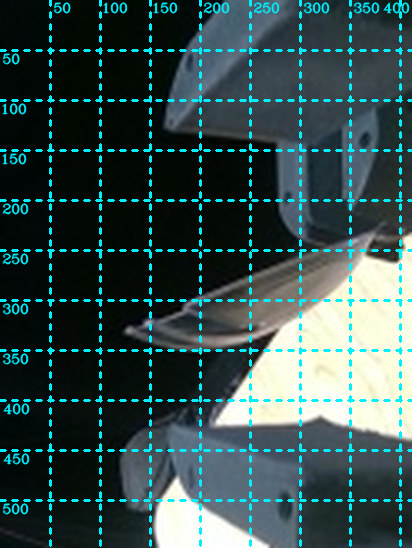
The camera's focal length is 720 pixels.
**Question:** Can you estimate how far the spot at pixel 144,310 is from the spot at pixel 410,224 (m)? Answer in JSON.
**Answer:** {"answer_m": 1.36}

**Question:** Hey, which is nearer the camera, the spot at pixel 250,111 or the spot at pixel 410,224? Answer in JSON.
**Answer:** {"answer": "spot at pixel 250,111"}

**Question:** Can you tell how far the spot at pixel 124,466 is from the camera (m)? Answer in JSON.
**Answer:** {"answer_m": 1.74}

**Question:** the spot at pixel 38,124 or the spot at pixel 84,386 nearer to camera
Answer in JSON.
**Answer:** {"answer": "spot at pixel 38,124"}

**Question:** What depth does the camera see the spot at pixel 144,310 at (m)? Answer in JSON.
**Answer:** {"answer_m": 1.48}

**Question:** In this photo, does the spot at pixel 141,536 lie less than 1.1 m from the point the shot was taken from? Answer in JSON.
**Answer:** {"answer": false}

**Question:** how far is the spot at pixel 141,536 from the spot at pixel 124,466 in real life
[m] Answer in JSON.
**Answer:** {"answer_m": 0.22}

